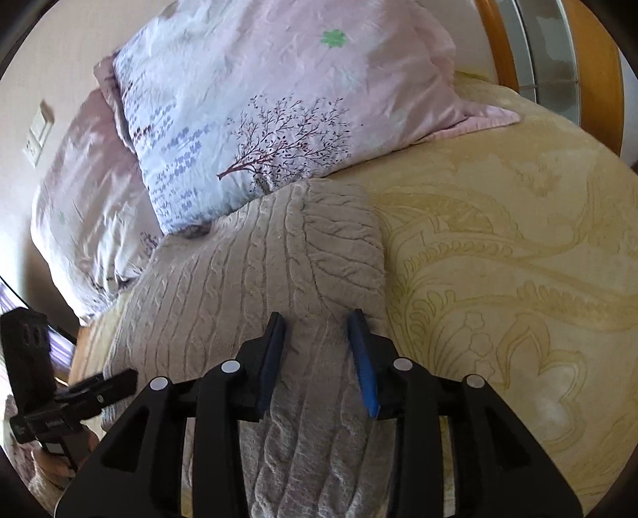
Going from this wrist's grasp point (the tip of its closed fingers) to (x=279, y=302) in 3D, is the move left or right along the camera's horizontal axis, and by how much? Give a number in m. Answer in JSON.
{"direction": "left", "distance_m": 0.021}

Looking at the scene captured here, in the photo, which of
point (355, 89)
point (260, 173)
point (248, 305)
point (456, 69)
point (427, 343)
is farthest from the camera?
point (456, 69)

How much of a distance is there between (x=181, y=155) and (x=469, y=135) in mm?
308

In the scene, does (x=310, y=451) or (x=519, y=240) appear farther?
(x=519, y=240)

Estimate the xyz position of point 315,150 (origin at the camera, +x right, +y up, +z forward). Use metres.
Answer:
(-0.003, 0.100, 0.210)

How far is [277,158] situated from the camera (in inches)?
8.52

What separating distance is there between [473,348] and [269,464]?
10.6 cm

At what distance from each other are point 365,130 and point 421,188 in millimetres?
73

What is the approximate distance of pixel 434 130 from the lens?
0.205 meters

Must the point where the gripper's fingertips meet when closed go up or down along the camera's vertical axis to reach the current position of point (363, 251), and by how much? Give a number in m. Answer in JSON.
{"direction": "up", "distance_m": 0.041}

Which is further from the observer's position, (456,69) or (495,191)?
(456,69)

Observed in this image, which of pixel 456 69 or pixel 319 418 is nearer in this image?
pixel 319 418

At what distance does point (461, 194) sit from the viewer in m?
0.157

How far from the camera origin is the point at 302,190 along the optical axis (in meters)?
0.182

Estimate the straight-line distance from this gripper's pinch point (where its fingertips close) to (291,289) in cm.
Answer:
2.6

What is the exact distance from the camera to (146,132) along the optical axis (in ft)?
0.746

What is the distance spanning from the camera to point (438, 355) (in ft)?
0.341

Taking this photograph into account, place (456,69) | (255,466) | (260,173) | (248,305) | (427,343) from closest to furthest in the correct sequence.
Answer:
(255,466) → (427,343) → (248,305) → (260,173) → (456,69)

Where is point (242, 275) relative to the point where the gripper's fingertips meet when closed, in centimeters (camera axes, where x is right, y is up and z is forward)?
(-4.8, 2.6, 1.8)

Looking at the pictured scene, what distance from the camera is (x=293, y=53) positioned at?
0.162 meters

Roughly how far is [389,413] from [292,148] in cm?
21.4

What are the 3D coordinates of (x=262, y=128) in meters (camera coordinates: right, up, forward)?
(-0.052, 0.121, 0.200)

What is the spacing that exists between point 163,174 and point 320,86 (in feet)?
0.681

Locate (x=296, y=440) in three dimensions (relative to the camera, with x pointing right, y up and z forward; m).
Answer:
(-0.009, -0.073, 0.078)

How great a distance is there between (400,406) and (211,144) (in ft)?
0.842

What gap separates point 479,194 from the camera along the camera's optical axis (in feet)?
0.491

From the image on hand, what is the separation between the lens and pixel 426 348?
4.31 inches
